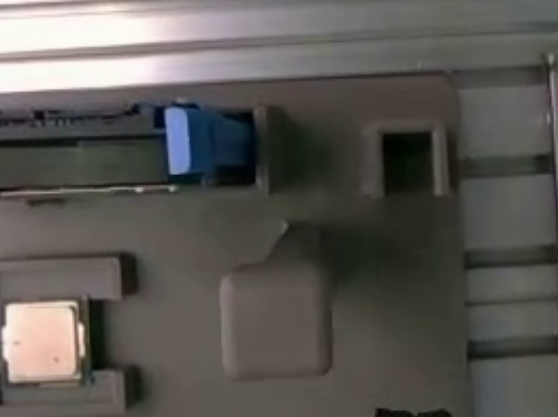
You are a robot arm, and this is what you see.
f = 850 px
The z-distance from the camera to the spot at [205, 162] is 8.4 in.
The photo places the spot at [13, 5] at a depth of 14.7 in.
The distance between the lens and the spot at [205, 39] is 14.5 in.
The direct distance between the spot at [69, 254] and the spot at [205, 162] works out to 6.8 in.
The photo places the spot at [162, 318] at a depth of 14.5 in.
As far as I can tell, the spot at [69, 254] is 14.6 in from the camera.
The z-distance from the camera to the spot at [130, 198] is 14.4 in.
